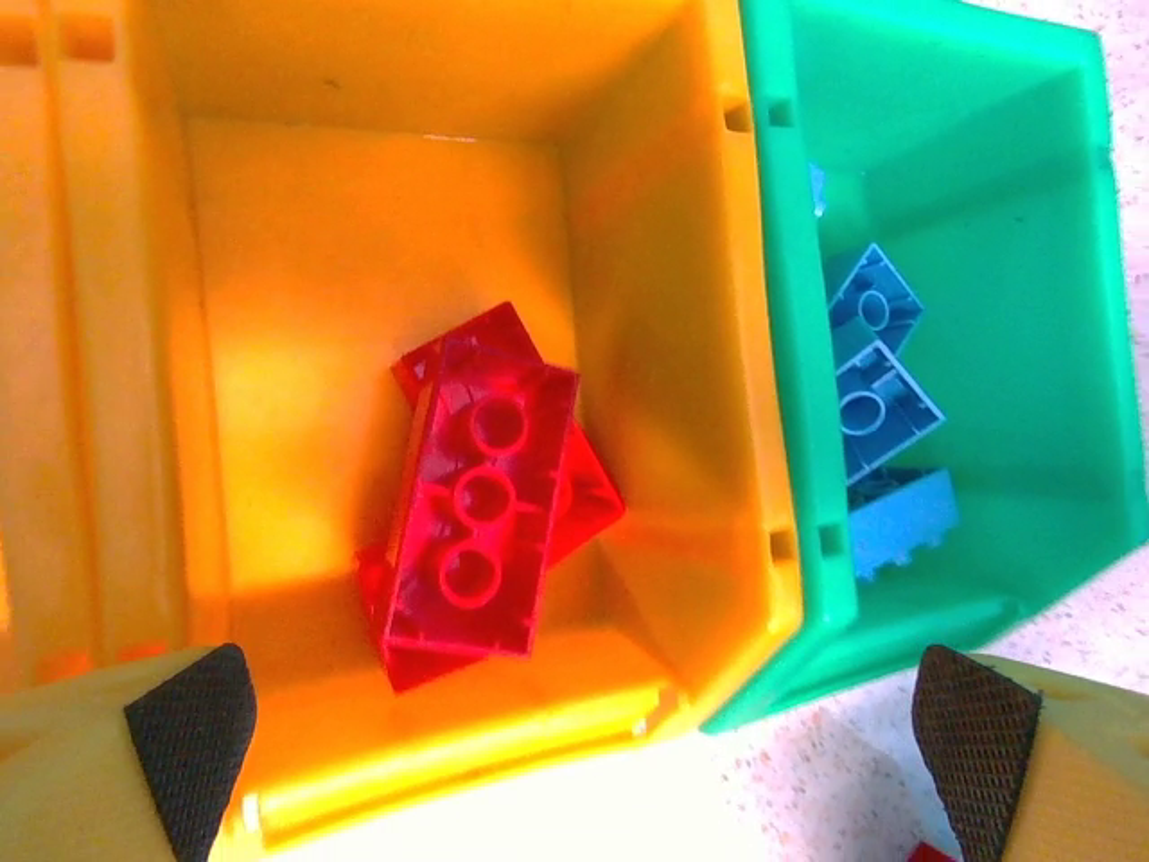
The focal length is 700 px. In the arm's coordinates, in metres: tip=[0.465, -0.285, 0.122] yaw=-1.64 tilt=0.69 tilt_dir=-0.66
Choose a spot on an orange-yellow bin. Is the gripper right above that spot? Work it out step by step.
Orange-yellow bin: pixel (261, 196)
Where the gripper would land: (471, 615)
Offset right in the image ≈ -0.044 m
Offset up in the image ≈ 0.099 m
Image right, in the arm's axes = (cos(yaw), sin(yaw)) = (cos(-1.64), sin(-1.64)) = (-0.069, -0.998)
Image up, in the arm's axes = (-sin(yaw), cos(yaw)) = (0.998, -0.069)
Move = offset right × image right + offset up × image up = -0.044 × (-0.069, -0.998) + 0.099 × (0.998, -0.069) = (0.102, 0.037) m
New position = tip + move = (0.465, -0.285) + (0.102, 0.037) = (0.567, -0.248) m
Length of the move = √(0.102² + 0.037²) = 0.109 m
Lined up (within 0.02 m)? 0.109 ≥ 0.02, so no
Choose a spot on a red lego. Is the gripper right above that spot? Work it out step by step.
Red lego: pixel (469, 539)
Where the gripper would land: (471, 615)
Offset right in the image ≈ -0.001 m
Offset up in the image ≈ 0.016 m
Image right, in the arm's axes = (cos(yaw), sin(yaw)) = (cos(-1.64), sin(-1.64)) = (-0.069, -0.998)
Image up, in the arm's axes = (-sin(yaw), cos(yaw)) = (0.998, -0.069)
Move = offset right × image right + offset up × image up = -0.001 × (-0.069, -0.998) + 0.016 × (0.998, -0.069) = (0.016, 0.000) m
New position = tip + move = (0.465, -0.285) + (0.016, 0.000) = (0.481, -0.285) m
Length of the move = √(0.016² + 0.000²) = 0.016 m
Lined up (within 0.02 m)? 0.016 < 0.02, so yes
